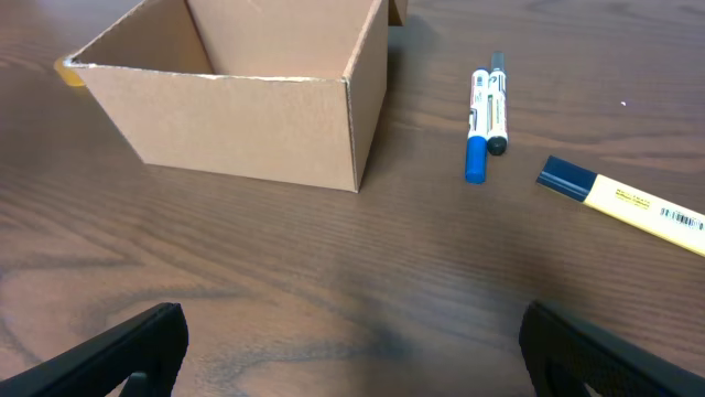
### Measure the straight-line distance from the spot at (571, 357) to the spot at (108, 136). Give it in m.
~0.392m

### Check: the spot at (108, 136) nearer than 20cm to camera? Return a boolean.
False

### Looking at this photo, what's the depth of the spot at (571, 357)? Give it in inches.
Estimated at 2.9in.

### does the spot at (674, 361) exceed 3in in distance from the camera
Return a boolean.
True

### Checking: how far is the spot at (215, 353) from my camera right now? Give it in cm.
That's 20.5cm.

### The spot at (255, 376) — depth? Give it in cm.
It's about 19.6cm away.

